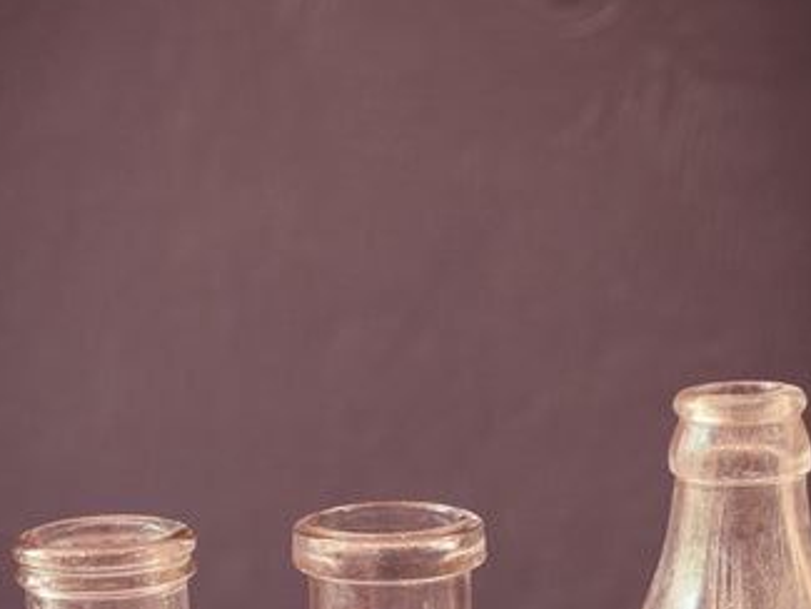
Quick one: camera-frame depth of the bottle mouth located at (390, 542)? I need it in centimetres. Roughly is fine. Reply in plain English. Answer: About 68 centimetres.
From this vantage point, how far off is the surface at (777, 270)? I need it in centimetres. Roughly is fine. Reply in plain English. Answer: 87 centimetres or so.
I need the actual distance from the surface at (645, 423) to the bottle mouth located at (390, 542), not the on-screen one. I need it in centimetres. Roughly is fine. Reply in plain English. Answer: roughly 23 centimetres
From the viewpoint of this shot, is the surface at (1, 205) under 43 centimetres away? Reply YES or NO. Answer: NO
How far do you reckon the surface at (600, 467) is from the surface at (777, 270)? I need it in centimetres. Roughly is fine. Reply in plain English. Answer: About 9 centimetres apart.
